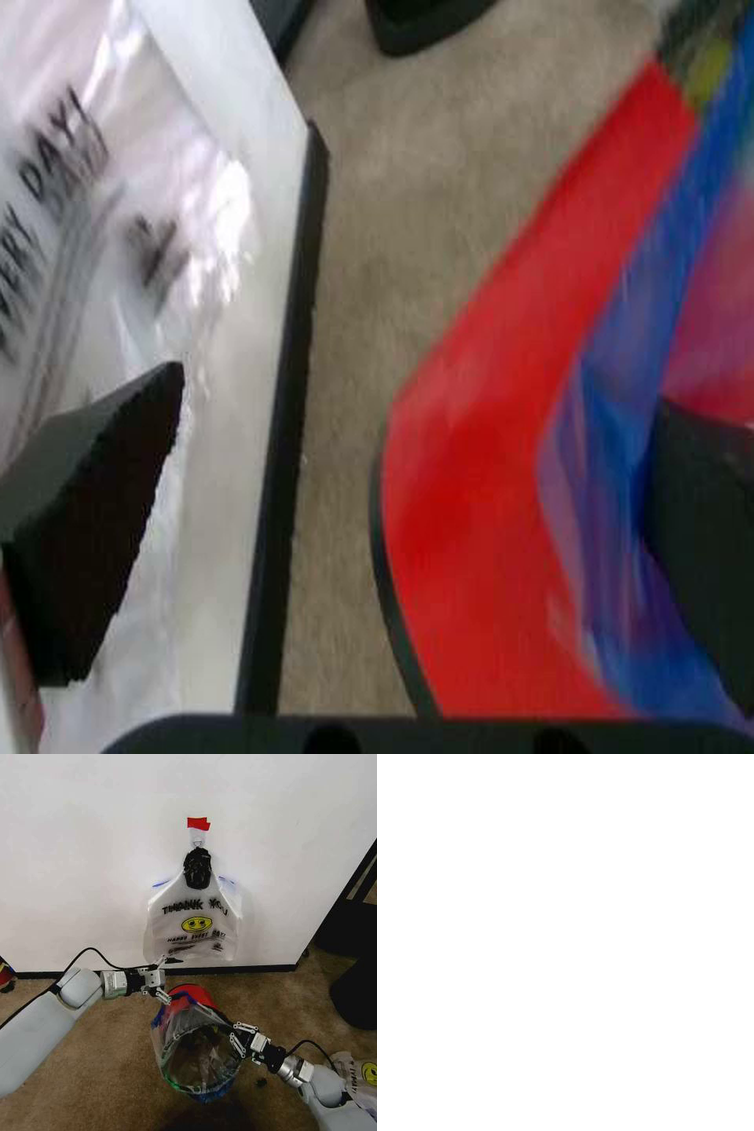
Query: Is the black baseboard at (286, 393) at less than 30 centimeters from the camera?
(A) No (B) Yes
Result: A
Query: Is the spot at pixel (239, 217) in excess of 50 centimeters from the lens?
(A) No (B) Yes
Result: A
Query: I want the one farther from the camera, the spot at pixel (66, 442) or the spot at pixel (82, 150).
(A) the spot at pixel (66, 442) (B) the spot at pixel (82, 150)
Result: B
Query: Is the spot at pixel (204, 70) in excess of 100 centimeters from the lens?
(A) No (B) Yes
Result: A
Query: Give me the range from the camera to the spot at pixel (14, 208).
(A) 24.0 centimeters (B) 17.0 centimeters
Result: A
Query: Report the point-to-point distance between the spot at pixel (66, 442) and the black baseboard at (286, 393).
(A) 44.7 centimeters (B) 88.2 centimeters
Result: A
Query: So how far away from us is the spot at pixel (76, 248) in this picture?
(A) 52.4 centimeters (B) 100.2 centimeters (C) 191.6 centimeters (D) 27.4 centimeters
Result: D
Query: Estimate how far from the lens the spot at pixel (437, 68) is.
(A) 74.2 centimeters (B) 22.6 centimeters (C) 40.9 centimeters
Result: A
